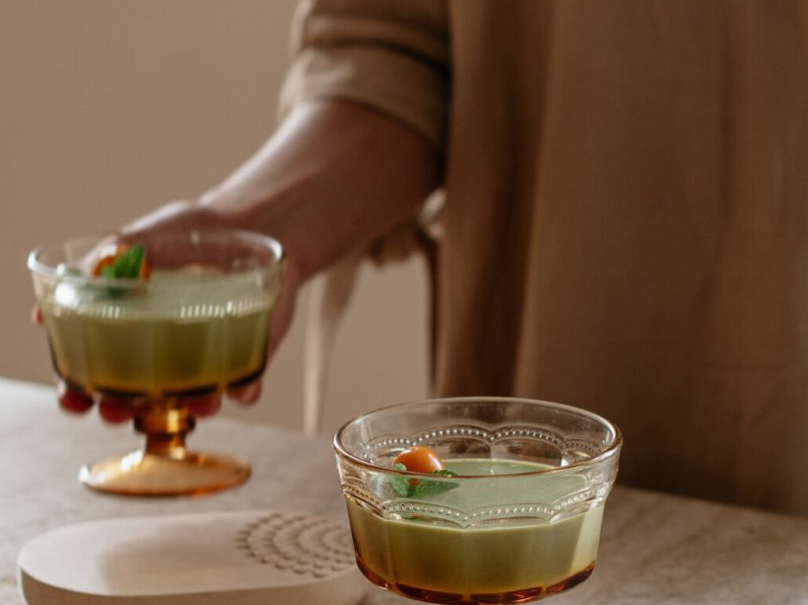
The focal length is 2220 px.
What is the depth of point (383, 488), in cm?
81.6
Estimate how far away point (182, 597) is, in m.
0.914
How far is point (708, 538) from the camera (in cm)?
104.7
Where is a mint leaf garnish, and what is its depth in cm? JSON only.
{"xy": [421, 484], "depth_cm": 80.2}
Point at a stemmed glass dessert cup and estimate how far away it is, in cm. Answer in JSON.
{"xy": [478, 536], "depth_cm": 79.8}
